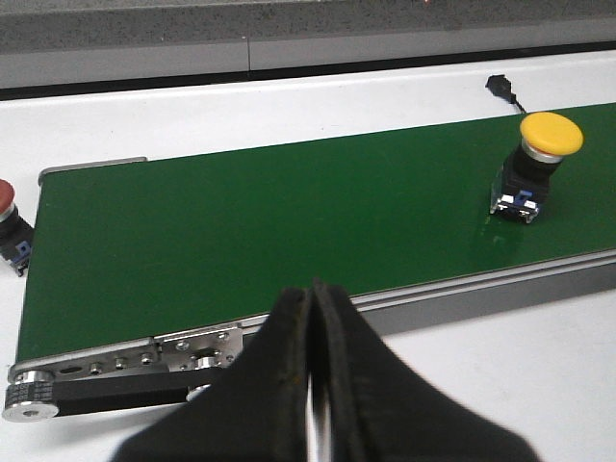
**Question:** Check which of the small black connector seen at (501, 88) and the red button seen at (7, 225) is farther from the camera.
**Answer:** The small black connector is deeper.

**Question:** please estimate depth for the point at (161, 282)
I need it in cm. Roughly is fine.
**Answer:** About 30 cm from the camera.

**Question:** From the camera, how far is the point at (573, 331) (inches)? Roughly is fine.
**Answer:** The depth is 15 in.

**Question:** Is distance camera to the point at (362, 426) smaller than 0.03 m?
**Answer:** No

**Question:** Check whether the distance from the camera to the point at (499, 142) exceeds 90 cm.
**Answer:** No

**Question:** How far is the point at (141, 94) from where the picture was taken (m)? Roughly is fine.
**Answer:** About 0.53 m.

